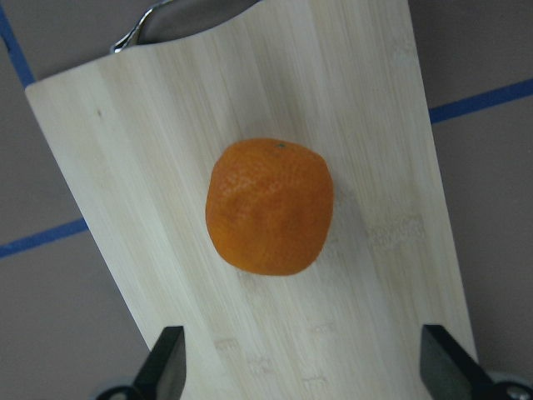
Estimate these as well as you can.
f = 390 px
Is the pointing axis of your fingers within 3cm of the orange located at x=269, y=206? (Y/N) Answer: N
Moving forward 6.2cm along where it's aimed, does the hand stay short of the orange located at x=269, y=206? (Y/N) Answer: N
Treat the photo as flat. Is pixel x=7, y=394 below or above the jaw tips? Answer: below
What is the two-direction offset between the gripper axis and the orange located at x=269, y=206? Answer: 1.2cm left and 5.2cm up
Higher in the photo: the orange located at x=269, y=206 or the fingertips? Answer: the orange located at x=269, y=206
